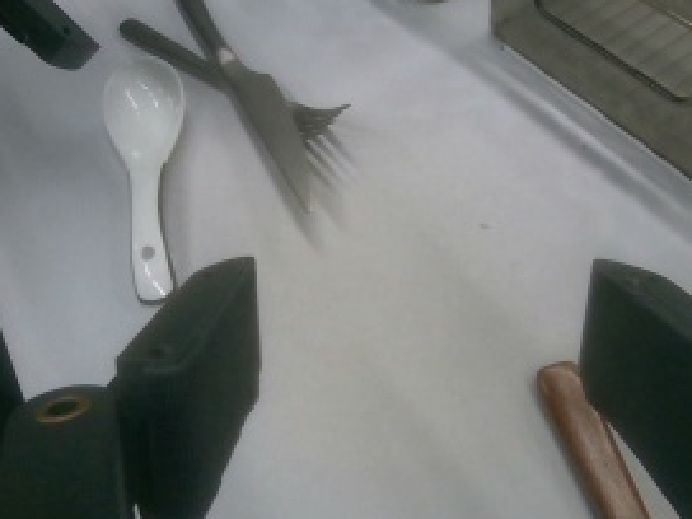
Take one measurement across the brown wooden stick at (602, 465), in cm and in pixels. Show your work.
True size ≈ 1.5 cm
Endpoints: (579, 477), (622, 455)
Apparent size = sqrt((622 - 579)^2 + (477 - 455)^2) = 48 px
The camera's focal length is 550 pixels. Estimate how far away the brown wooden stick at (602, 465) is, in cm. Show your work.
Depth = focal length * true size / apparent size = 550 * 1.5 / 48 = 17.2 cm
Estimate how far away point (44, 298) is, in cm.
24.3
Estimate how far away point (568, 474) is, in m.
0.17
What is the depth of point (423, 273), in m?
0.22
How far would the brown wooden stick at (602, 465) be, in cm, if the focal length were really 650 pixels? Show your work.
Depth = focal length * true size / apparent size = 650 * 1.5 / 48 = 20.3 cm
